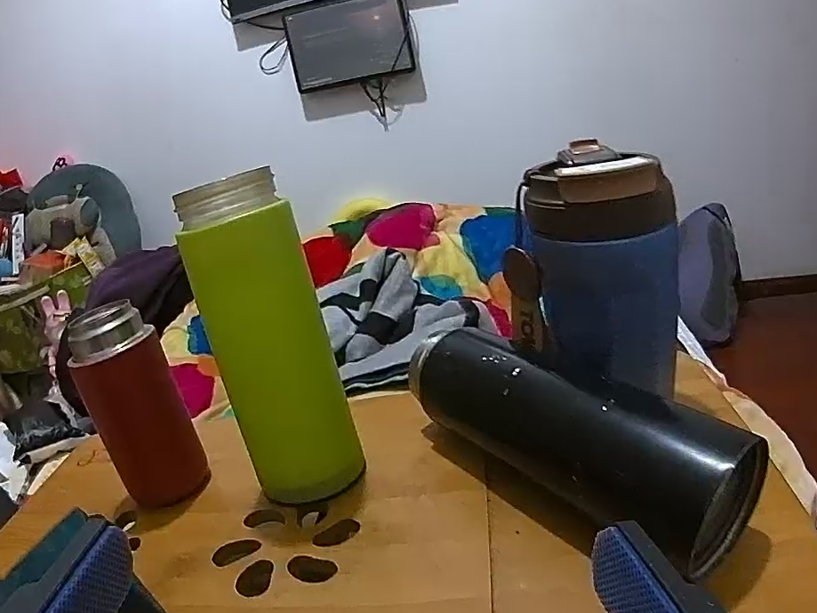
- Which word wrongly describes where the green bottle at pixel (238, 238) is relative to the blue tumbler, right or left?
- Right.
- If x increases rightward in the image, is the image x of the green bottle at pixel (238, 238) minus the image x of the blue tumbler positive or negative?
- Negative.
